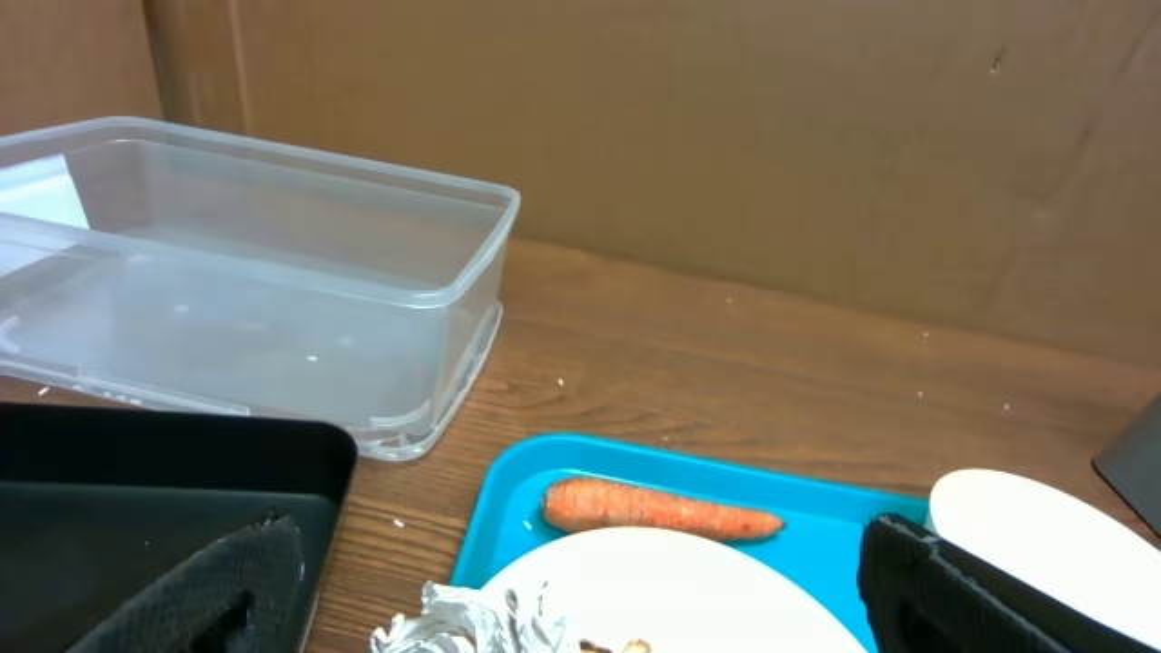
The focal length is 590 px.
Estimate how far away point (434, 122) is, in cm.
57.2
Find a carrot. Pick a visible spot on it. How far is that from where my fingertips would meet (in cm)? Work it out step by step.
Where the fingertips would meet: pixel (577, 536), depth ≈ 9.5 cm
Carrot: pixel (663, 508), depth ≈ 29.4 cm
Ahead = object depth − fingertip depth = 29.4 − 9.5 = 19.9 cm
Right of the fingertips ≈ 4.1 cm
Down from the fingertips ≈ 5.6 cm
Distance = √(ahead² + right² + down²) = √(19.9² + 4.1² + 5.6²) = 21.1 cm
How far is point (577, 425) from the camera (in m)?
0.375
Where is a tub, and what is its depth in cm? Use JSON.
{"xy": [274, 272], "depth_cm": 27.2}
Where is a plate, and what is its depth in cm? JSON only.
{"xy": [708, 590], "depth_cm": 27.2}
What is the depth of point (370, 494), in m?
0.302
